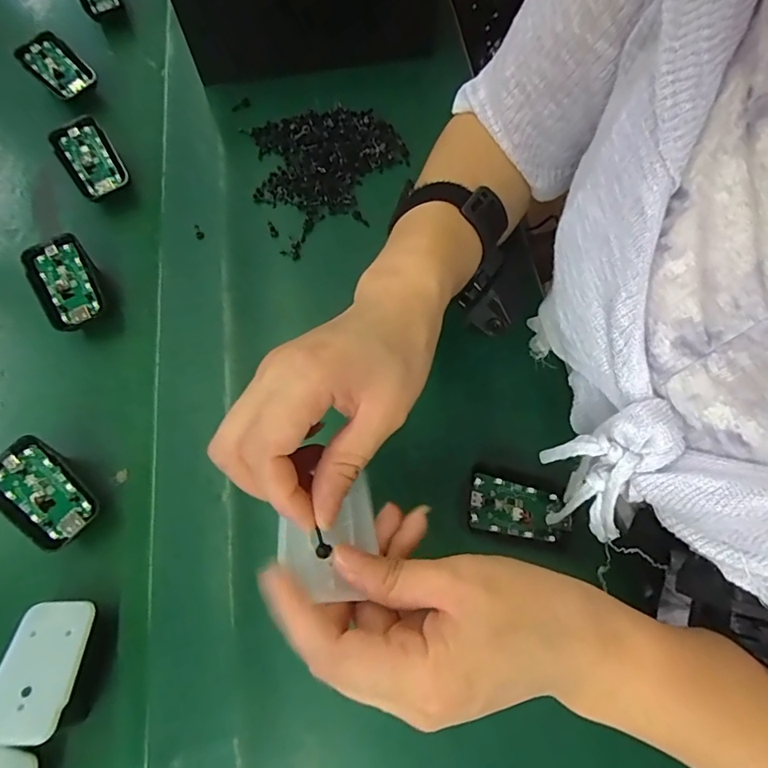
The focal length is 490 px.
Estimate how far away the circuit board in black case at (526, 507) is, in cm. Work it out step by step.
Opposite edges: (468, 499), (572, 519)
True size ≈ 6.4 cm
Size in the image = sqrt((572 - 468)^2 + (519 - 499)^2) = 106 px
Distance = focal length * true size / size in the image = 490 * 6.4 / 106 = 29.6 cm
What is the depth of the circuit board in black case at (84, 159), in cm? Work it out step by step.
Opposite edges: (67, 124), (112, 193)
True size ≈ 7.2 cm
Size in the image = sqrt((112 - 67)^2 + (193 - 124)^2) = 82 px
Distance = focal length * true size / size in the image = 490 * 7.2 / 82 = 43.0 cm
